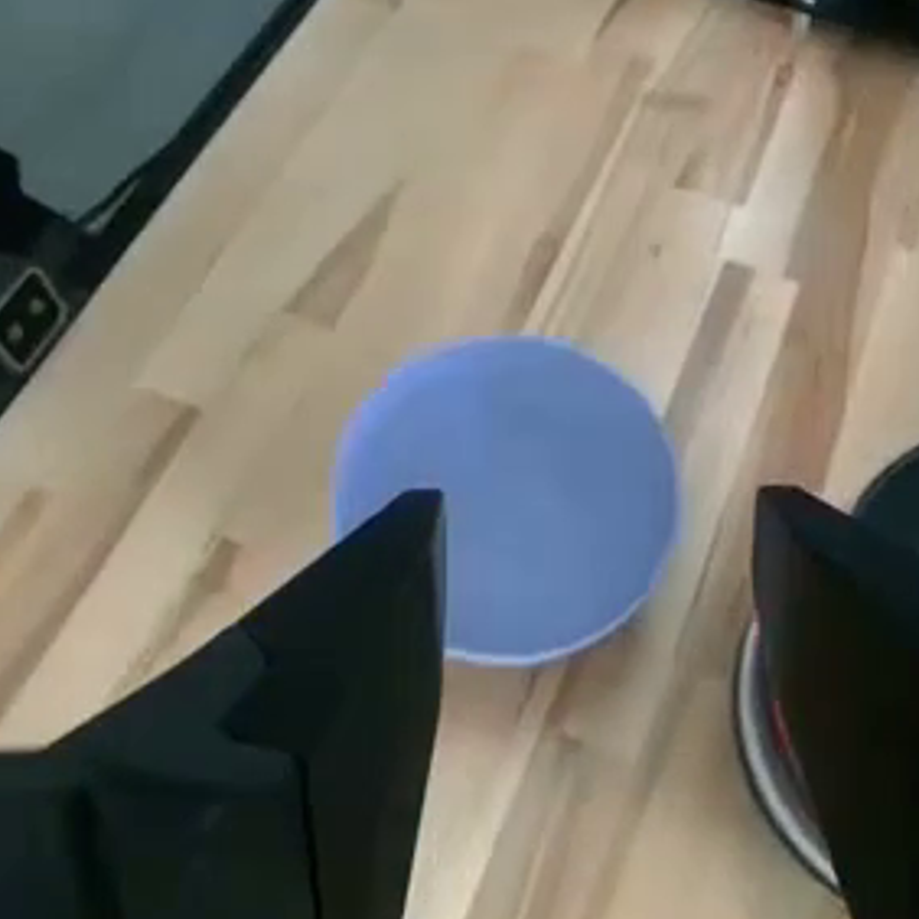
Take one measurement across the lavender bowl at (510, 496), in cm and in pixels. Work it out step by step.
Actual size ≈ 15.0 cm
Opposite edges: (393, 369), (631, 614)
Apparent size = √((631 - 393)² + (614 - 369)²) = 342 px
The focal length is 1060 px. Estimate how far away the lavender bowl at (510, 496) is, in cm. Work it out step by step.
Depth = focal length · actual size / apparent size = 1060 · 15.0 / 342 = 46.5 cm
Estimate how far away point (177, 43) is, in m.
1.931
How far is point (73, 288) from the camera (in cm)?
57.6
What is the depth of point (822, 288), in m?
0.597
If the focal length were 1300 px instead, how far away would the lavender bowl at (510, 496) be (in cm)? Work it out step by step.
Depth = focal length · actual size / apparent size = 1300 · 15.0 / 342 = 57.0 cm
